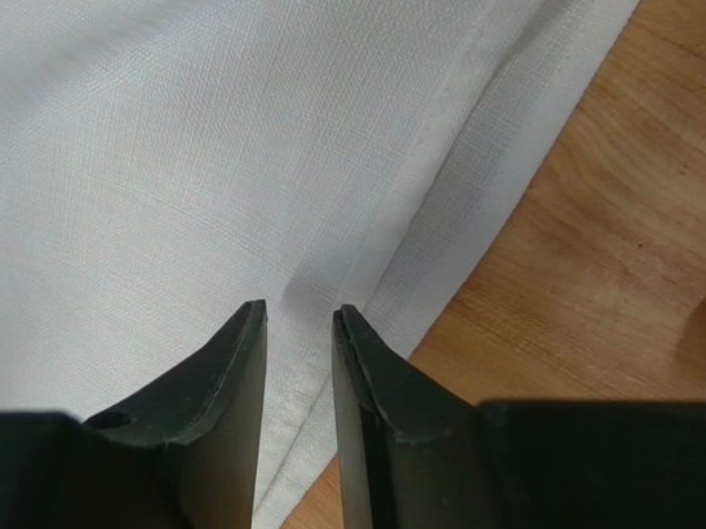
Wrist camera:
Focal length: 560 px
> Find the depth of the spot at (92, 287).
18.4 cm
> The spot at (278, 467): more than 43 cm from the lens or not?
no
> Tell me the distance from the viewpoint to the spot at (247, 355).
10.6 cm
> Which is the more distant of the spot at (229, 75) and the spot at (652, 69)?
the spot at (229, 75)
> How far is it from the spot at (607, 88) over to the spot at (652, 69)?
1.0 cm
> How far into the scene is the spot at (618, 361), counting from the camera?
14.9 cm
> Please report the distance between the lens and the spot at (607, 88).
13.4 cm
